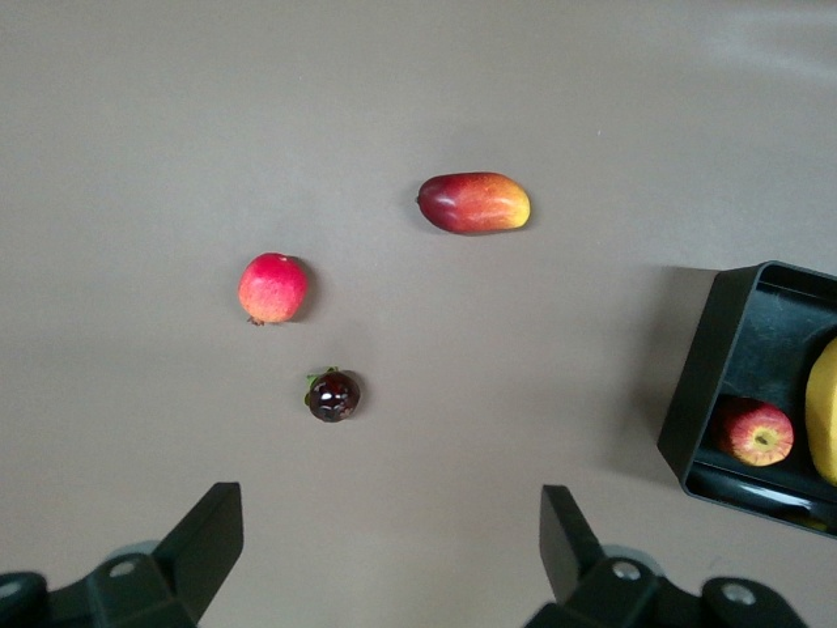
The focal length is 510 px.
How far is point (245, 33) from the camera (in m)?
0.595
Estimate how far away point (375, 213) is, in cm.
60.2
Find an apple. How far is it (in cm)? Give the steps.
Pixel: (760, 432)
Edge pixels: (743, 463), (762, 401)
Apparent span = sqrt((762 - 743)^2 + (463 - 401)^2) = 65 px
Physical span ≈ 6.7 cm
Distance = focal length * physical span / apparent span = 510 * 6.7 / 65 = 52.6 cm
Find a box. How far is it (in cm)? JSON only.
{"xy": [693, 393], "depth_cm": 54.1}
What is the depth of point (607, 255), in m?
0.582
